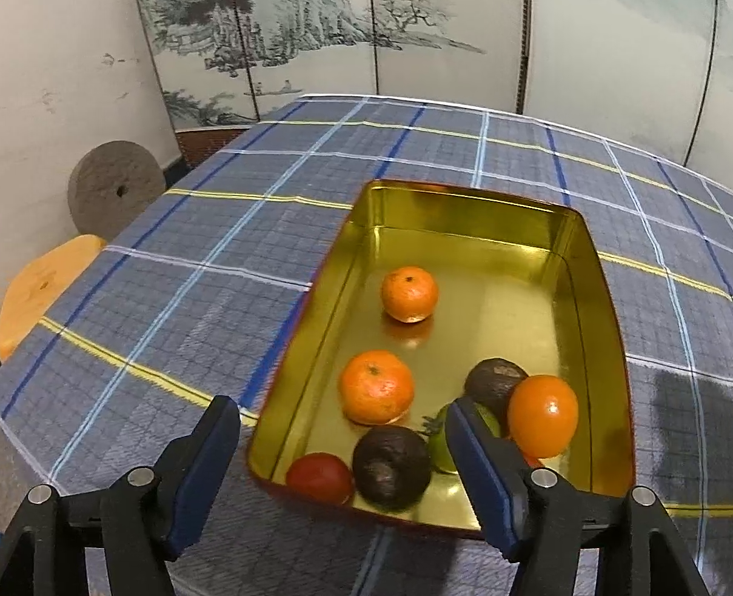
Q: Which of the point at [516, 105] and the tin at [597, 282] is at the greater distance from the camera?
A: the point at [516, 105]
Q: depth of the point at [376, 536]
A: 156 mm
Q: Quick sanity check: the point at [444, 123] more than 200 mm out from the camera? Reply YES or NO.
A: YES
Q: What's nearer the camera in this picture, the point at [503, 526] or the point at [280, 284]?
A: the point at [503, 526]
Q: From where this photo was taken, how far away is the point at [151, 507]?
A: 61 mm
